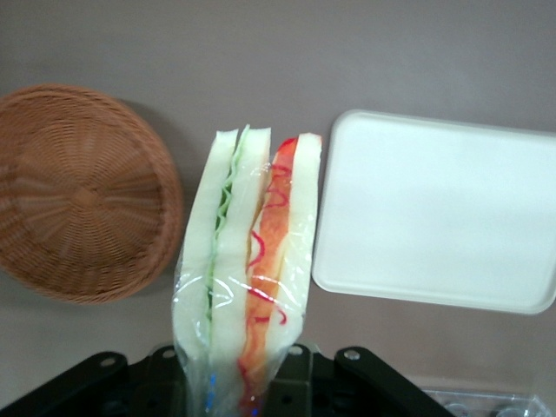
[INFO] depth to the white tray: 19.3 inches
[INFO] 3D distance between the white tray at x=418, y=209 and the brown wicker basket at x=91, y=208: 18.6 inches
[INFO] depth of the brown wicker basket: 18.9 inches
